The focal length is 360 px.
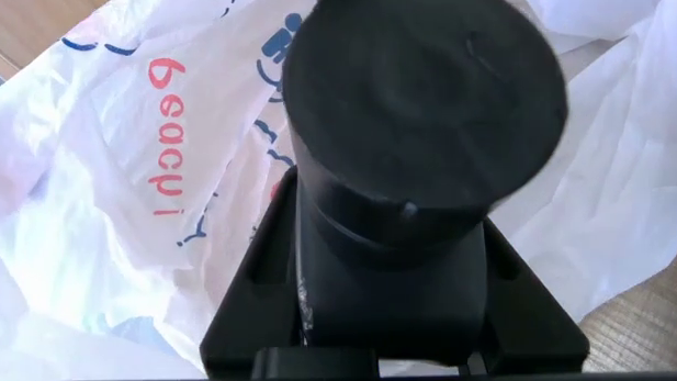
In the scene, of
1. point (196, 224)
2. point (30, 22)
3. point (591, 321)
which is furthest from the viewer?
point (30, 22)

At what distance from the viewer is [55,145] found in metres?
0.111

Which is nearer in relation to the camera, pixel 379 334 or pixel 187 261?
pixel 379 334

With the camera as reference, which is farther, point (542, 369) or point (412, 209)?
point (542, 369)

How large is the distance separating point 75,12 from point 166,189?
0.420 meters

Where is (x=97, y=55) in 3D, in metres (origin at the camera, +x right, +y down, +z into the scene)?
(-0.074, -0.041, 0.108)

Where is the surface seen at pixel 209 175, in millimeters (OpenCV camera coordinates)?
(-68, -8, 186)

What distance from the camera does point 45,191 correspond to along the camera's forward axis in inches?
4.79

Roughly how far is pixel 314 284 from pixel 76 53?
0.102m

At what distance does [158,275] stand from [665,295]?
0.208 metres

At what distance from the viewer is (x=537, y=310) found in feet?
0.253

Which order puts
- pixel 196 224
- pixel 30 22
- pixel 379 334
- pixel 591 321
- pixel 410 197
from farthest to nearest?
1. pixel 30 22
2. pixel 196 224
3. pixel 591 321
4. pixel 379 334
5. pixel 410 197

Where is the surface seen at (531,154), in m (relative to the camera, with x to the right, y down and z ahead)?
(0.024, -0.005, 0.045)

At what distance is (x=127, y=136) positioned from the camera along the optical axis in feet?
0.520

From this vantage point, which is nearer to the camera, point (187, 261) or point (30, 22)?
point (187, 261)

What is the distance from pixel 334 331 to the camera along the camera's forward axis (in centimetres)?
6.7

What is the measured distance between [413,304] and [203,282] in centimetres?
13.5

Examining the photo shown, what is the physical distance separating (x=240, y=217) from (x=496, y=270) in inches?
5.70

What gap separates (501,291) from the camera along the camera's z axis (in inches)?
3.18

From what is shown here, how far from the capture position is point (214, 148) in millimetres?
186

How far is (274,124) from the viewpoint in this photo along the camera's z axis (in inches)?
8.07

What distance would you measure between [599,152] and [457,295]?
0.405ft

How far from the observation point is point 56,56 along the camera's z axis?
105 mm
